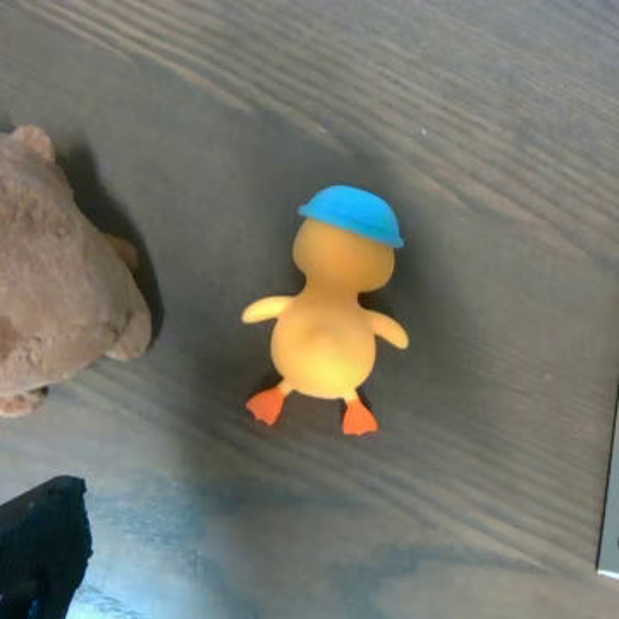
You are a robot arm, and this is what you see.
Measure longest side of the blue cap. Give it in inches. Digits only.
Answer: 1.7
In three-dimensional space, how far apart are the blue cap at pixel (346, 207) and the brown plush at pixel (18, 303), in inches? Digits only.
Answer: 5.6
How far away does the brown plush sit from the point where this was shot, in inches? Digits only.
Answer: 7.7
